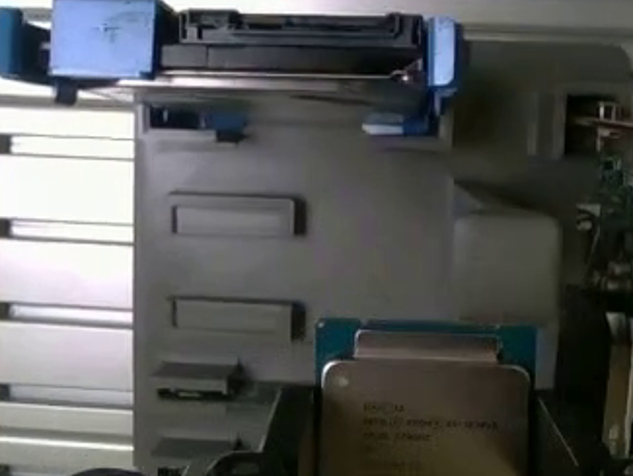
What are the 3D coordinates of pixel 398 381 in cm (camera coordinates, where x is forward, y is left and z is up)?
(14.1, -1.5, -2.6)

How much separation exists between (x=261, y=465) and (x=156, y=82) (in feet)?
0.383

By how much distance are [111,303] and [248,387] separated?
76 mm

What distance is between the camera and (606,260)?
10.93 inches

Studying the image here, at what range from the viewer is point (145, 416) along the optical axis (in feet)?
1.190

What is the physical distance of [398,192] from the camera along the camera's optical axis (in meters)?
0.335

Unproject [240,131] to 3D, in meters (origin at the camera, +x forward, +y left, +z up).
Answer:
(0.338, 0.033, 0.047)

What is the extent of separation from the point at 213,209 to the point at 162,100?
0.200ft

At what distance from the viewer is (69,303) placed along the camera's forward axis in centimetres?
36.7

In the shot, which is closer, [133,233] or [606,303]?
[606,303]

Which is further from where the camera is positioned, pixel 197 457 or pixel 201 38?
pixel 197 457

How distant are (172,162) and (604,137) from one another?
7.25 inches

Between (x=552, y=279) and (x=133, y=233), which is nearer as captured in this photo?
(x=552, y=279)

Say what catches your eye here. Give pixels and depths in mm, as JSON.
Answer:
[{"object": "cpu", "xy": [423, 447], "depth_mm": 141}]

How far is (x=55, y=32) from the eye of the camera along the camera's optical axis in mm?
188

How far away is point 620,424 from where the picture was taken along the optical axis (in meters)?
0.265

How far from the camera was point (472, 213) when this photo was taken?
0.205 m

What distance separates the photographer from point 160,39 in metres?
0.190
